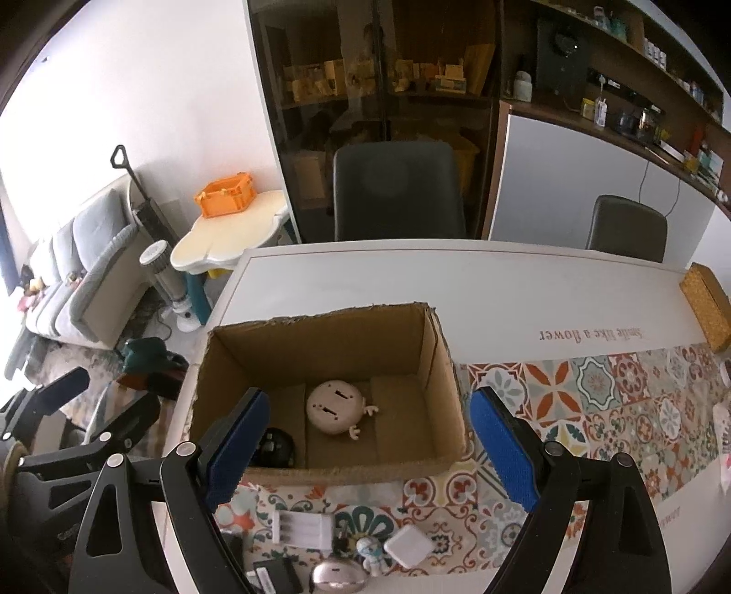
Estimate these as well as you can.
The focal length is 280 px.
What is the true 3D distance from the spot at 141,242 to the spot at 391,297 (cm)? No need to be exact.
186
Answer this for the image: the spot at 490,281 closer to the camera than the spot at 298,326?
no
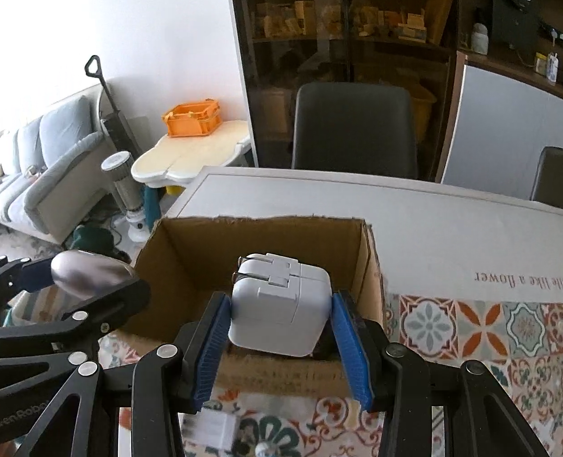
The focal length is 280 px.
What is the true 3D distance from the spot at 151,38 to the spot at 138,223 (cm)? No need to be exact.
117
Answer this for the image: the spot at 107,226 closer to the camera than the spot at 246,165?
no
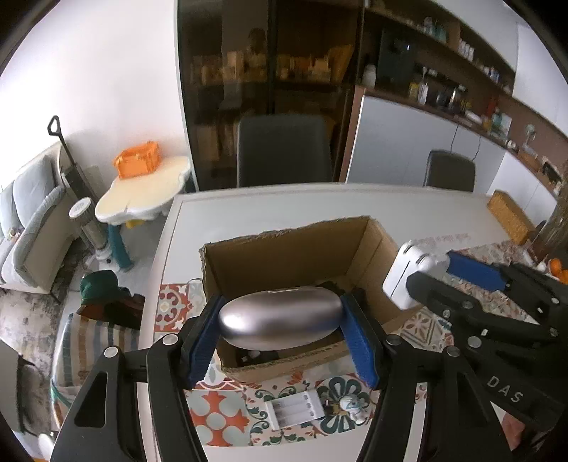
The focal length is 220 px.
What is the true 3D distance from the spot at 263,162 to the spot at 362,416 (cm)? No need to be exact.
85
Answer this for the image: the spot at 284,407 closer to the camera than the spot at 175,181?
yes
